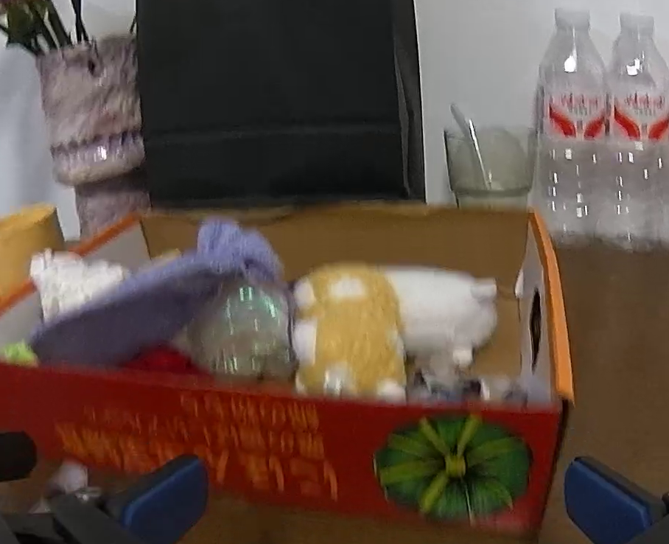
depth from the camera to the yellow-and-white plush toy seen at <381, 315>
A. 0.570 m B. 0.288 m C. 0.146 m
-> B
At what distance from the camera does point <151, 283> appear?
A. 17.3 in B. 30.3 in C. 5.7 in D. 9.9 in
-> D
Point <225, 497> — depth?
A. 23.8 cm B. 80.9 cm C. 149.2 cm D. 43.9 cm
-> A
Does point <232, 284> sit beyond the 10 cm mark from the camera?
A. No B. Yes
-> B
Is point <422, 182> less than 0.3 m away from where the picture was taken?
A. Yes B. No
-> B
